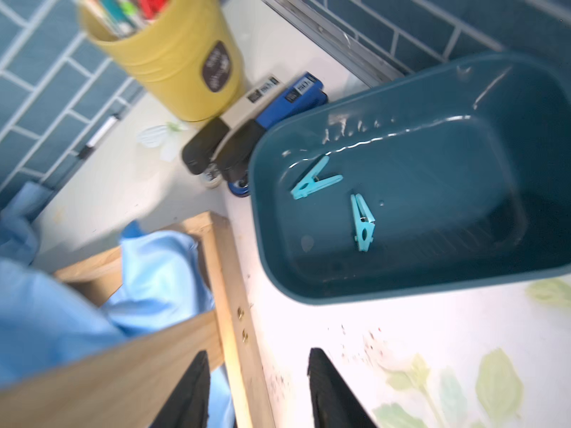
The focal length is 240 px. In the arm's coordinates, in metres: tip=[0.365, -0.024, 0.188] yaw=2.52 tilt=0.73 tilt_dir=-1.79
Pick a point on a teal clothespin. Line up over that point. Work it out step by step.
Teal clothespin: pixel (363, 217)
Going straight down, the gripper lands at: (310, 303)
Offset right in the picture ≈ 0.059 m
Offset up in the picture ≈ 0.086 m
Picture right, in the arm's axes = (cos(yaw), sin(yaw)) = (cos(2.52), sin(2.52)) = (-0.813, 0.582)
Picture up, in the arm's axes = (-sin(yaw), cos(yaw)) = (-0.582, -0.813)
Move = offset right × picture right + offset up × picture up = 0.059 × (-0.813, 0.582) + 0.086 × (-0.582, -0.813) = (-0.098, -0.036) m
Target = tip + move = (0.365, -0.024) + (-0.098, -0.036) = (0.267, -0.060) m
Length of the move = √((-0.098)² + (-0.036)²) = 0.104 m
Lined up before moving (within 0.02 m)? 0.104 ≥ 0.02, so no
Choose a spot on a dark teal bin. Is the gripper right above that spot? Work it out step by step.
Dark teal bin: pixel (461, 147)
Going straight down, the gripper lands at: (310, 303)
Offset right in the picture ≈ 0.156 m
Offset up in the picture ≈ 0.148 m
Picture right, in the arm's axes = (cos(yaw), sin(yaw)) = (cos(2.52), sin(2.52)) = (-0.813, 0.582)
Picture up, in the arm's axes = (-sin(yaw), cos(yaw)) = (-0.582, -0.813)
Move = offset right × picture right + offset up × picture up = 0.156 × (-0.813, 0.582) + 0.148 × (-0.582, -0.813) = (-0.213, -0.030) m
Target = tip + move = (0.365, -0.024) + (-0.213, -0.030) = (0.152, -0.054) m
Length of the move = √((-0.213)² + (-0.030)²) = 0.215 m
Lined up (within 0.02 m)? 0.215 ≥ 0.02, so no
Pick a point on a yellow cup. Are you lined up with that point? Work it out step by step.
Yellow cup: pixel (182, 58)
Going straight down, the gripper lands at: (310, 303)
Offset right in the picture ≈ -0.092 m
Offset up in the picture ≈ 0.209 m
Picture right, in the arm's axes = (cos(yaw), sin(yaw)) = (cos(2.52), sin(2.52)) = (-0.813, 0.582)
Picture up, in the arm's axes = (-sin(yaw), cos(yaw)) = (-0.582, -0.813)
Move = offset right × picture right + offset up × picture up = -0.092 × (-0.813, 0.582) + 0.209 × (-0.582, -0.813) = (-0.047, -0.223) m
Target = tip + move = (0.365, -0.024) + (-0.047, -0.223) = (0.318, -0.247) m
Length of the move = √((-0.047)² + (-0.223)²) = 0.228 m
Lined up (within 0.02 m)? 0.228 ≥ 0.02, so no
